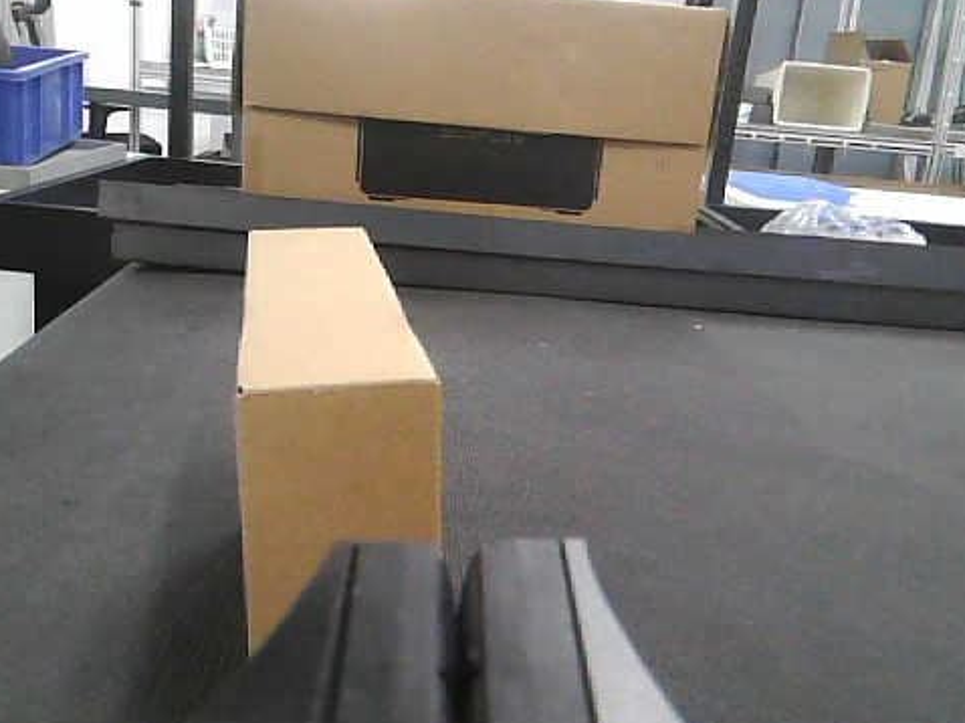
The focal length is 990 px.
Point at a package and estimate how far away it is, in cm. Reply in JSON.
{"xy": [336, 427], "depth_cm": 26.4}
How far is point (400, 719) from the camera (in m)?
0.08
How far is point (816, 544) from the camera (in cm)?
53.3
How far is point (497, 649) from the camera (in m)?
0.09
